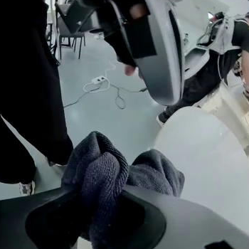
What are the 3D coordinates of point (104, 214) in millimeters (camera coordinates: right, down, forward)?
(-12, 69, 66)

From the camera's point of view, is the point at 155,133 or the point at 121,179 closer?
the point at 121,179

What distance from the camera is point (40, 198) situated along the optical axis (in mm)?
49

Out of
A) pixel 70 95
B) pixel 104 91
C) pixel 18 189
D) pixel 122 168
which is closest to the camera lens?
pixel 122 168

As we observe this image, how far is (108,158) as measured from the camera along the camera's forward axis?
92mm

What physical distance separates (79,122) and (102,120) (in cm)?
23.9

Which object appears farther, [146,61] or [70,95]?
[70,95]

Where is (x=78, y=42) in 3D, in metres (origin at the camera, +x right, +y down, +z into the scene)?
(-0.931, -1.889, 1.951)

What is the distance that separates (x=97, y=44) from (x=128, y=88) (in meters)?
1.78

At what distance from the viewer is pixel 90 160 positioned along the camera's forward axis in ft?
0.30

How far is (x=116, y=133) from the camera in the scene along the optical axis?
1.05 m

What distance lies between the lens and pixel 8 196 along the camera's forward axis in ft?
1.29

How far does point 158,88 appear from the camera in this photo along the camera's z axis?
0.09 meters

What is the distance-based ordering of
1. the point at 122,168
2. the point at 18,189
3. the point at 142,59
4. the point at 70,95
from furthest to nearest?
the point at 70,95, the point at 18,189, the point at 122,168, the point at 142,59

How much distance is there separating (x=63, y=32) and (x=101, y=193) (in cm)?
179.1

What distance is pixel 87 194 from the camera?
7.3 centimetres

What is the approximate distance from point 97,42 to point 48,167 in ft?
10.07

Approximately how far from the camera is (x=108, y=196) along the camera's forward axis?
0.07 meters

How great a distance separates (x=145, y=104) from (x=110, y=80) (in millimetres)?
615

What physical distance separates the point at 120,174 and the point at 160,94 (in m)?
0.08

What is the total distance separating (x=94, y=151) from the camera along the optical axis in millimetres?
96

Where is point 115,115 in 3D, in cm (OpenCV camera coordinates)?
(-10.3, -10.6, 117.8)
